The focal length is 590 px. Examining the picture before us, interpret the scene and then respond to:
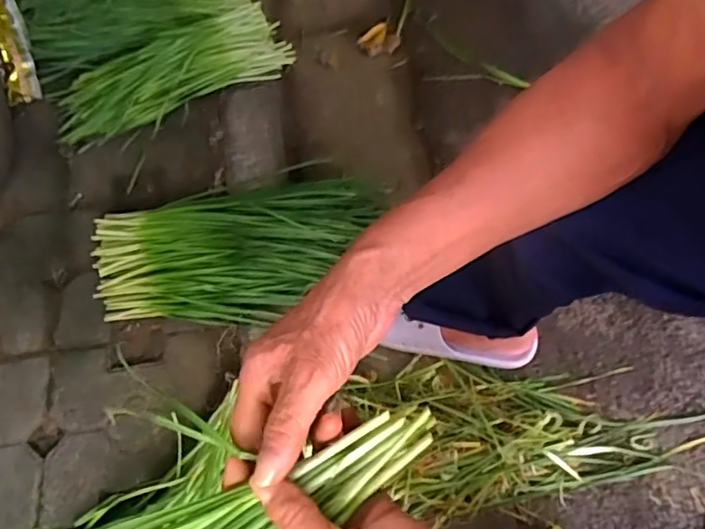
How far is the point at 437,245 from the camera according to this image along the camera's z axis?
0.37m

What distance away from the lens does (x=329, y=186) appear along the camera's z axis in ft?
3.00

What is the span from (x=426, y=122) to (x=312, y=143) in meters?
0.21

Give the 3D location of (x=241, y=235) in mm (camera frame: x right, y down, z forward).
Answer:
(-162, -43, 856)

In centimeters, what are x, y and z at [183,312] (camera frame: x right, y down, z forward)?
(-24.3, 7.0, 84.8)

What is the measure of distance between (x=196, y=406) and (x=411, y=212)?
1.782ft

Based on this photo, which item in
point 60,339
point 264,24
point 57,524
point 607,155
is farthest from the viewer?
point 264,24

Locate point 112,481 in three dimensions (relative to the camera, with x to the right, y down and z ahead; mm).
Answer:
(-317, 287, 777)

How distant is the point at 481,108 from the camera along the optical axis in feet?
3.46

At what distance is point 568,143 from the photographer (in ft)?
1.19

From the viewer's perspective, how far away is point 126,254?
85.9 centimetres

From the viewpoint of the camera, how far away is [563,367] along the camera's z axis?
85.1 centimetres

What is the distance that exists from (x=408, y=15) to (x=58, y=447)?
0.97 m

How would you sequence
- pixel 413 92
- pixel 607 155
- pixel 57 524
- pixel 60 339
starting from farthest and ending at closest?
pixel 413 92 → pixel 60 339 → pixel 57 524 → pixel 607 155

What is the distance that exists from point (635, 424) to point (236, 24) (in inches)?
34.03

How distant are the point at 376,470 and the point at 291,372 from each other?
0.08 meters

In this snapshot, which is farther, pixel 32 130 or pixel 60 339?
pixel 32 130

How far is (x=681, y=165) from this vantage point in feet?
1.42

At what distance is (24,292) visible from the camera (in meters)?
0.91

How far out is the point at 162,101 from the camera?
986 millimetres

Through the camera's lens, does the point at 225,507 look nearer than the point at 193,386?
Yes

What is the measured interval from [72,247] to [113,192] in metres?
0.13
